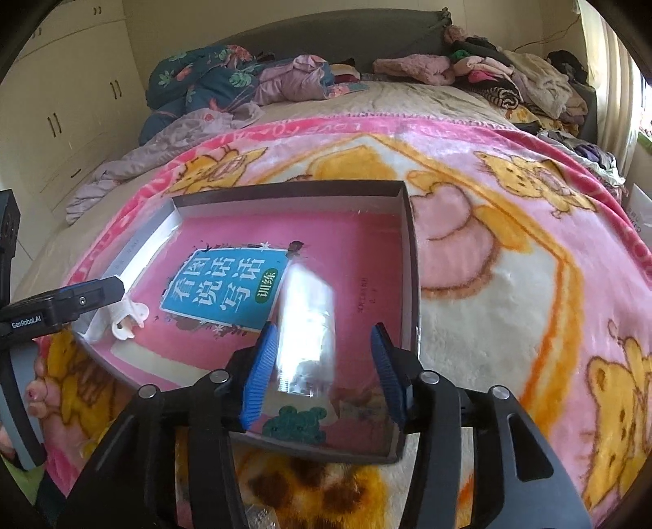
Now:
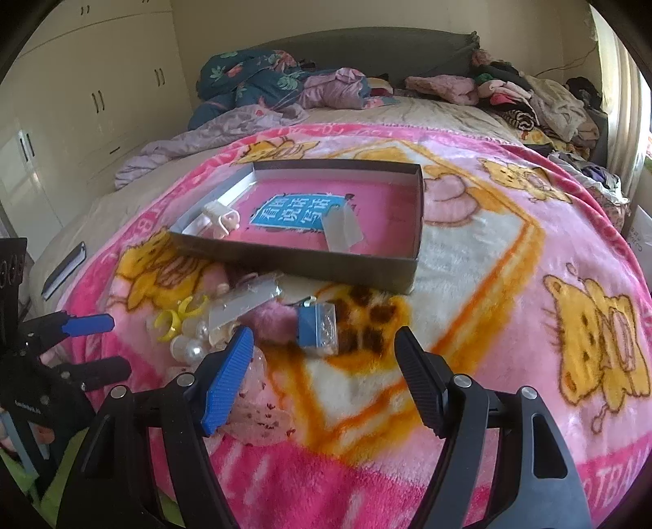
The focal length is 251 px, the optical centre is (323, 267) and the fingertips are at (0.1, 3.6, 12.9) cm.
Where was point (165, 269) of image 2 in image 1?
[83, 375]
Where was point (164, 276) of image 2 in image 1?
[83, 385]
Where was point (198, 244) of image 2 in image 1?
[95, 357]
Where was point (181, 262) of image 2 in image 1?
[95, 367]
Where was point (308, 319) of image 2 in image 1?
out of view
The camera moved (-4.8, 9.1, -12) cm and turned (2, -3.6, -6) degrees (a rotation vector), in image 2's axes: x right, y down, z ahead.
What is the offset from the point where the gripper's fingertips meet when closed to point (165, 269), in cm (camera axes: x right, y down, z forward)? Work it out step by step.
Same point in image 1: (83, 375)
Lens distortion: too large to triangulate
Estimated depth: about 28.5 cm
Right of the camera: about -21.1 cm
Down from the camera: about 0.3 cm
Offset = (right, down, depth) - fingertips = (-21.1, 0.3, 28.5) - (0.1, 3.6, 12.9) = (-21.2, -3.3, 15.6) cm
If I closed now, would that point be between the fingertips? no
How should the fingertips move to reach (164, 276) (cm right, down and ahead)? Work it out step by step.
Same point in image 1: (83, 385)
Lens distortion: too large to triangulate
Estimated depth: about 27.7 cm
Right of the camera: about -20.6 cm
Down from the camera: about 1.1 cm
Offset = (right, down, depth) - fingertips = (-20.6, 1.1, 27.7) - (0.1, 3.6, 12.9) = (-20.7, -2.5, 14.8) cm
If I closed now, would that point be between the fingertips? no
